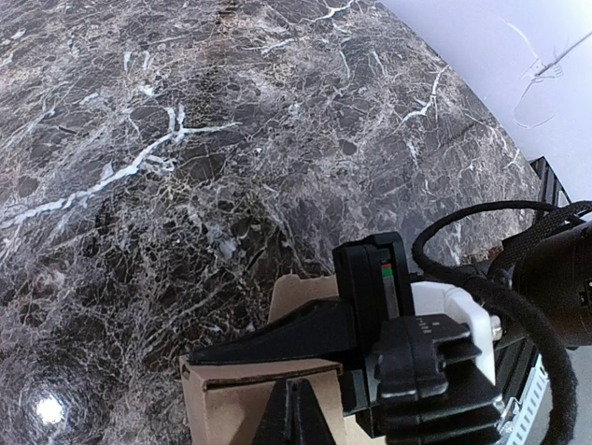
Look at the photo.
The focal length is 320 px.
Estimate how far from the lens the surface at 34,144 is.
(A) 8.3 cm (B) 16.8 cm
(B)
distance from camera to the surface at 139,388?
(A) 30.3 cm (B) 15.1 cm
(B)
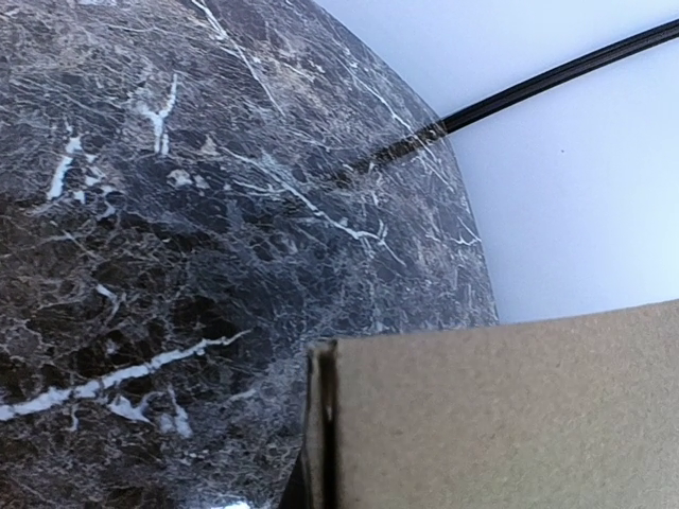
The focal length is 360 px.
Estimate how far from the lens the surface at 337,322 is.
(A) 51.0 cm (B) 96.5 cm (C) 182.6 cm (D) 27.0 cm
(D)
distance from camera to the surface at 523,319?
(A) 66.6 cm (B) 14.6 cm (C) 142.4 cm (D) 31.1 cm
(A)
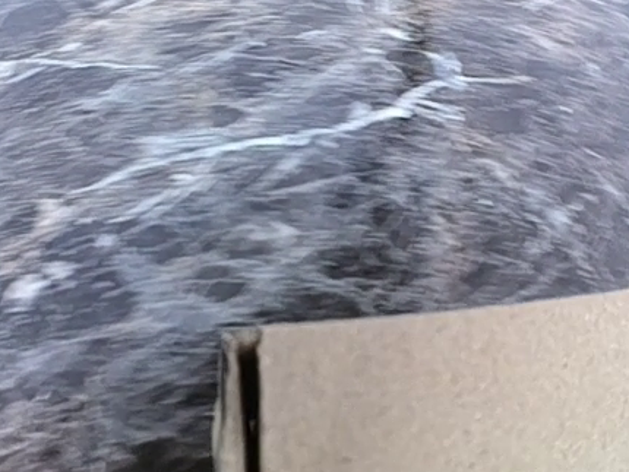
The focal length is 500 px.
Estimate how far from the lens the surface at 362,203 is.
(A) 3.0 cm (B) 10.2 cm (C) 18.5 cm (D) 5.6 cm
(C)
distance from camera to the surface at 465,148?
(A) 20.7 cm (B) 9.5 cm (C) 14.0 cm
(A)
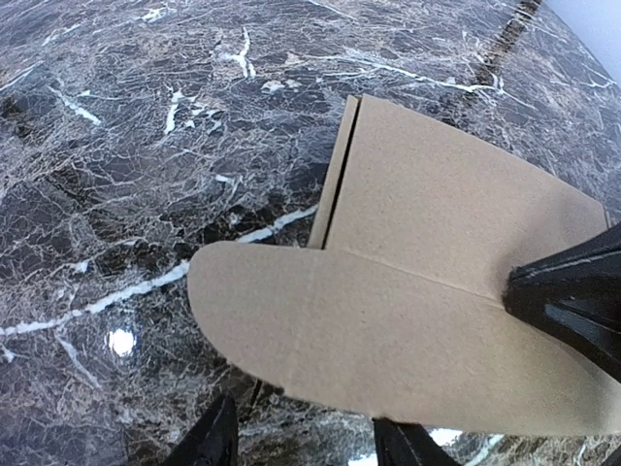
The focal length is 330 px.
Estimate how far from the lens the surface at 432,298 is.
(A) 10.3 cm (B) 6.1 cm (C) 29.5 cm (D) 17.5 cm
(A)
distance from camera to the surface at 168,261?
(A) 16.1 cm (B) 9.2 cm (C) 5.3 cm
(A)
